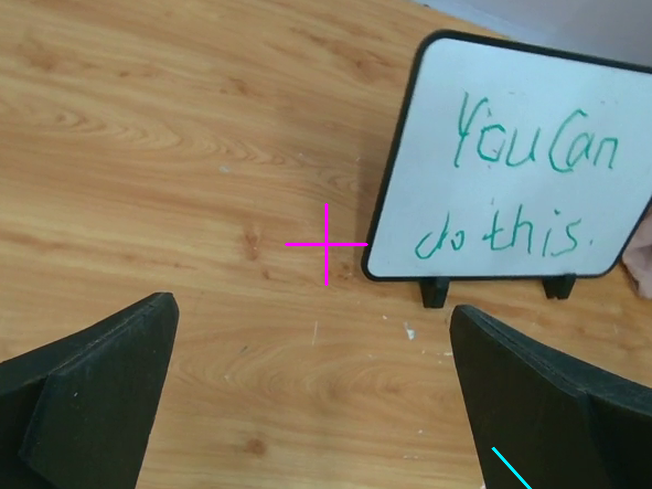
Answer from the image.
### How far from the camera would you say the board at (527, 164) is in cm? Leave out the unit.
41

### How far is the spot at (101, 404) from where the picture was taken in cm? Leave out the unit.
10

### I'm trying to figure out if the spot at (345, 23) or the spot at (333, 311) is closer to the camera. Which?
spot at (333, 311)

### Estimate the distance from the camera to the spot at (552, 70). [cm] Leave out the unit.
37

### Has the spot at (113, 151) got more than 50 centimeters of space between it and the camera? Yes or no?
no

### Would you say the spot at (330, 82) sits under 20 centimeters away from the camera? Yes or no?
no

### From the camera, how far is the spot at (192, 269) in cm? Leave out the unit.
40

